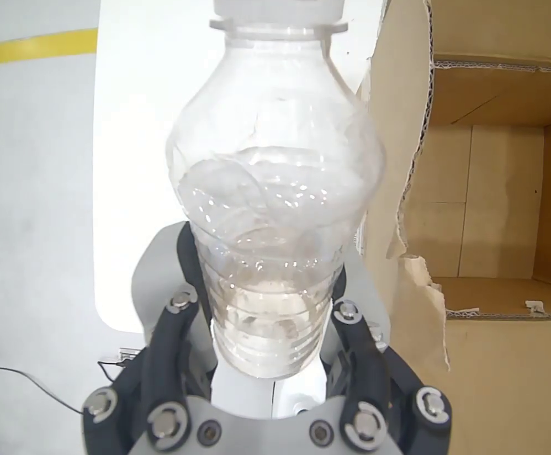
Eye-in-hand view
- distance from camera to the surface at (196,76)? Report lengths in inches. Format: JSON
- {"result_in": 15.9}
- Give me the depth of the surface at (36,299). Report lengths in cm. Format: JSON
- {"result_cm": 109.4}
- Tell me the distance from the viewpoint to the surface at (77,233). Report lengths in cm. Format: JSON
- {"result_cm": 107.5}
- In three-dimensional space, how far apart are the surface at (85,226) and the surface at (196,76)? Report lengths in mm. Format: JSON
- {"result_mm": 976}
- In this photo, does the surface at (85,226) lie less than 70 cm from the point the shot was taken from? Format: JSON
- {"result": false}
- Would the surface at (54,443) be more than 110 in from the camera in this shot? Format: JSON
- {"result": false}
